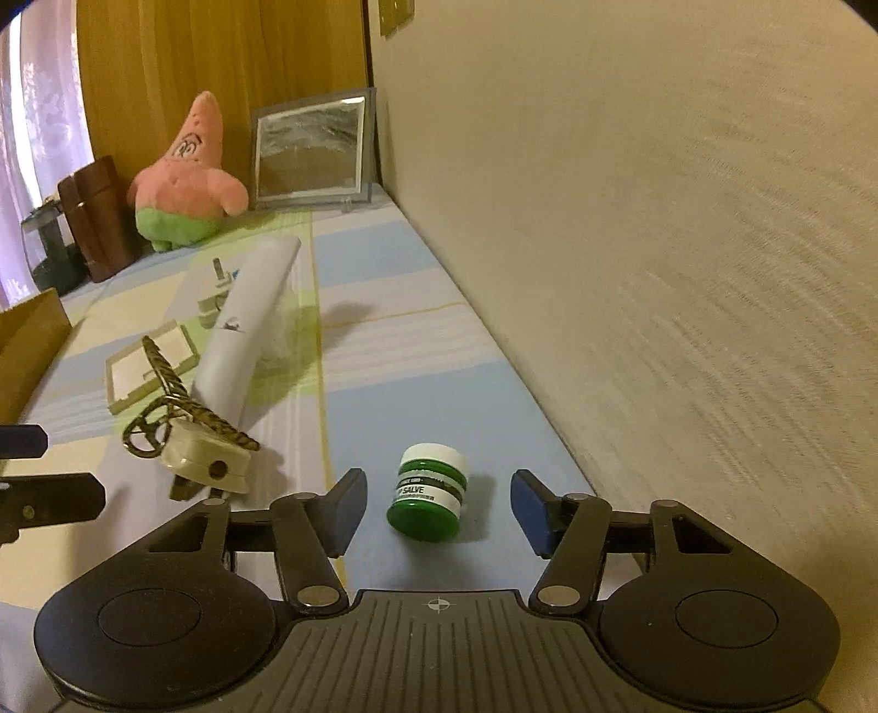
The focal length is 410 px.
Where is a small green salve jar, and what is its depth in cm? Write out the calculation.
Position in the image: (431, 494)
Endpoints: (396, 484), (463, 500)
Size in the image = sqrt((463 - 396)^2 + (500 - 484)^2) = 69 px
Real size: about 2.8 cm
Depth = focal length * real size / size in the image = 410 * 2.8 / 69 = 16.6 cm
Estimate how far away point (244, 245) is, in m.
0.473
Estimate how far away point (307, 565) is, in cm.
6.6
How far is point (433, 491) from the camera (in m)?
0.155
